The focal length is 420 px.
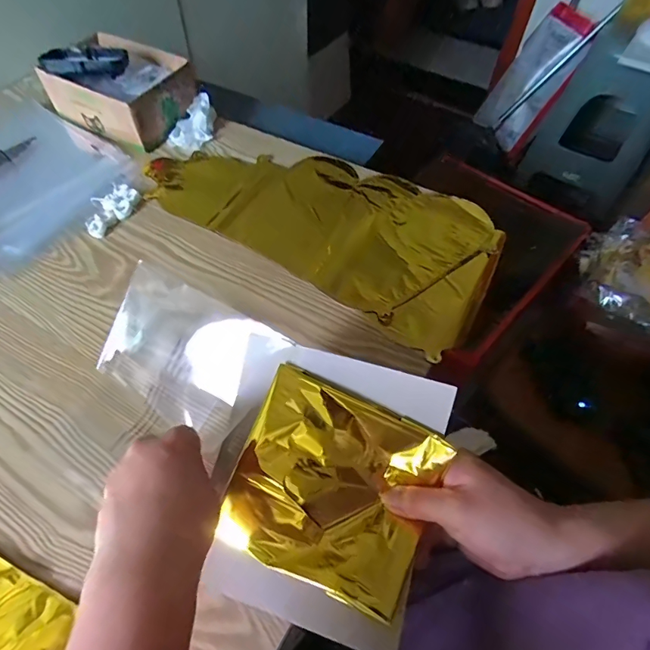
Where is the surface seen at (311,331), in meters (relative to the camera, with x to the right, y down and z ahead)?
(-0.014, 0.007, 0.425)

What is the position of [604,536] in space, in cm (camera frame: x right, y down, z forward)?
(17.6, 13.4, 27.0)

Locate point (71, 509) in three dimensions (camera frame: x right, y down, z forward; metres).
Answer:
(-0.204, 0.149, 0.325)

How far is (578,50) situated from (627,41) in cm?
35.5

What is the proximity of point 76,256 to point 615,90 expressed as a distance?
5.704 feet

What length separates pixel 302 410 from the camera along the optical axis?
1.062 feet

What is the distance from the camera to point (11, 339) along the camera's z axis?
41.3cm

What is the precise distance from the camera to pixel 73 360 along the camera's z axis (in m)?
0.402

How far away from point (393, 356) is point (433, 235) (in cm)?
17.4

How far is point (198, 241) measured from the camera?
49.5cm

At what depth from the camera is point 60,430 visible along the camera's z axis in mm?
362

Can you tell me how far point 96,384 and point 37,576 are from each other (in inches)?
6.16

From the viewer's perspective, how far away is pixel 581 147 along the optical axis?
1739 millimetres

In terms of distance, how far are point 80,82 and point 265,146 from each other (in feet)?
0.854

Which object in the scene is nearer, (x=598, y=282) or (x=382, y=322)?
(x=382, y=322)

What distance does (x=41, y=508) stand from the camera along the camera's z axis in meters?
0.324

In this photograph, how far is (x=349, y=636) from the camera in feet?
0.863

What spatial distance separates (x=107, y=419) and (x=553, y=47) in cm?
218.9

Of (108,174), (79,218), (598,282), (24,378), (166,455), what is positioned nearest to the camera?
(166,455)

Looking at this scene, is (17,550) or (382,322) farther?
(382,322)

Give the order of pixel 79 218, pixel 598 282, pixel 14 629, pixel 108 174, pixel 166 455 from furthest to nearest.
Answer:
1. pixel 598 282
2. pixel 108 174
3. pixel 79 218
4. pixel 14 629
5. pixel 166 455

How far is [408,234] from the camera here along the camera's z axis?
1.664 ft

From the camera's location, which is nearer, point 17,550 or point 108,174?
point 17,550
